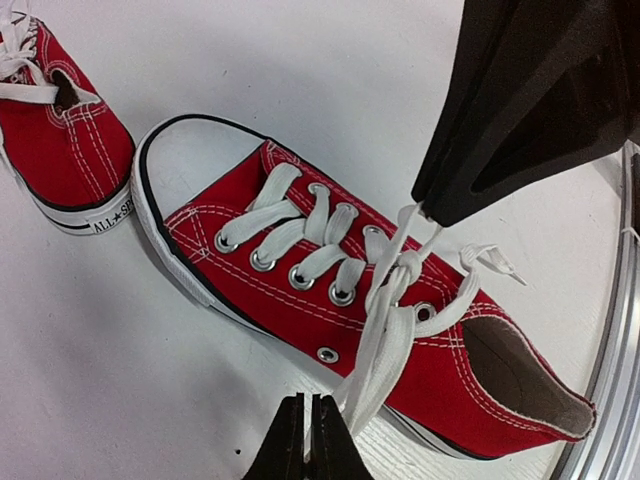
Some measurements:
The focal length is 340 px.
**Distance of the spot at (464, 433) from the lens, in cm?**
That's 11.2 centimetres.

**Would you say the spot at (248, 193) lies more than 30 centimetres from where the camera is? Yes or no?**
no

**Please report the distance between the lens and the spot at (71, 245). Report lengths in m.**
That's 0.154 metres.

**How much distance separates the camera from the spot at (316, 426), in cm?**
It's about 7.4 centimetres away.

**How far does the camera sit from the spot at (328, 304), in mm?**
The depth is 120 millimetres.

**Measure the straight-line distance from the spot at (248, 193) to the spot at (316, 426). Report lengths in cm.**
Roughly 10.0 centimetres in a straight line.

